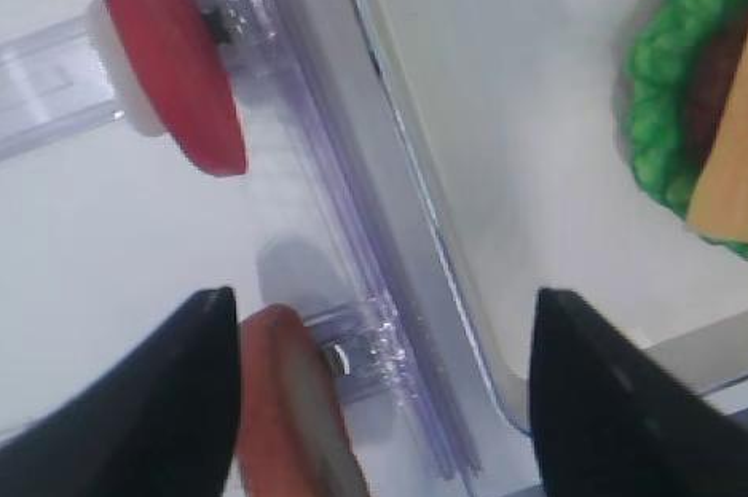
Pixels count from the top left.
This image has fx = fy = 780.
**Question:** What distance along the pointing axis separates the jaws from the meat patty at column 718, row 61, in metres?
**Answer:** Roughly 0.132 metres

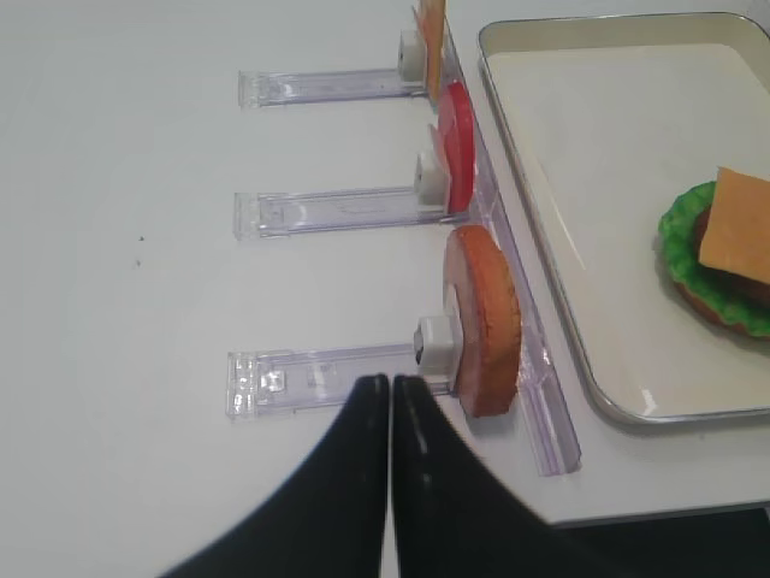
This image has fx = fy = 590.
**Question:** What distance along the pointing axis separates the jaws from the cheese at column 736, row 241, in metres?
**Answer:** Roughly 0.213 metres

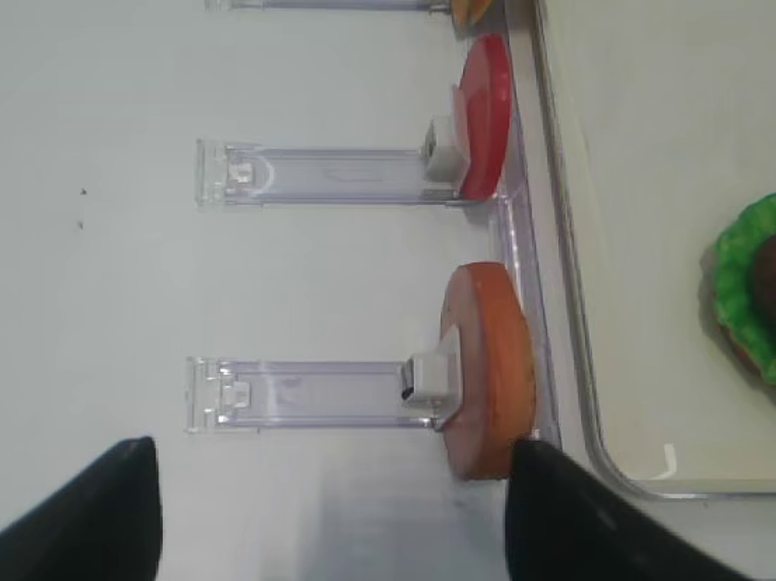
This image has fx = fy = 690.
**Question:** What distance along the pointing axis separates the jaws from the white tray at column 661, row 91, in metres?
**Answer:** Roughly 0.333 metres

